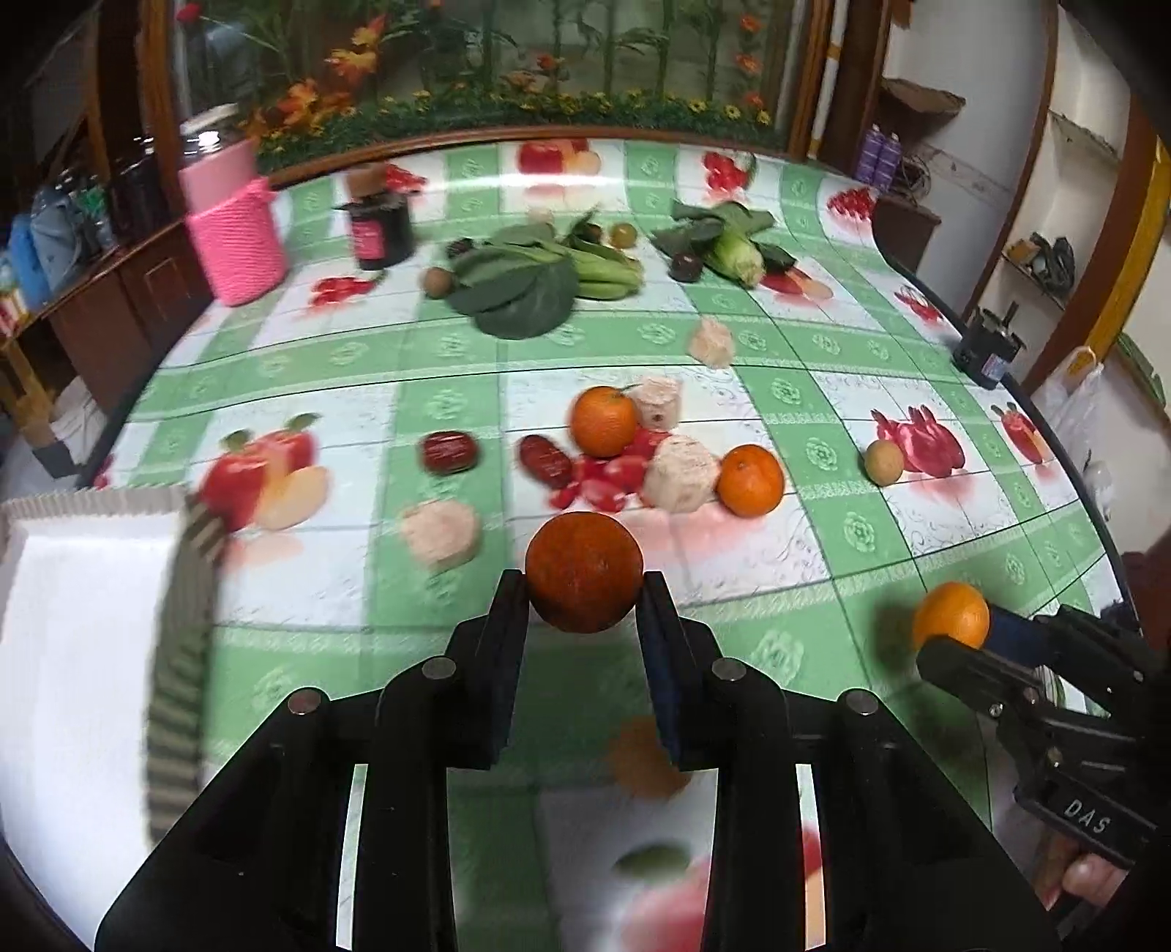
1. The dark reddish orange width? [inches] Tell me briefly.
1.2 inches
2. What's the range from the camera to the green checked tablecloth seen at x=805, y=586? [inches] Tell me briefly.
6.8 inches, roughly.
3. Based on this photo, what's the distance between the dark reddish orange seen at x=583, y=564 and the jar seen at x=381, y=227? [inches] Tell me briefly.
About 13.1 inches apart.
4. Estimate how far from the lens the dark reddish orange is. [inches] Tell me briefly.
That's 4.3 inches.
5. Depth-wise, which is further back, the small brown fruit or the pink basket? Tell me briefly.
Farther: the pink basket
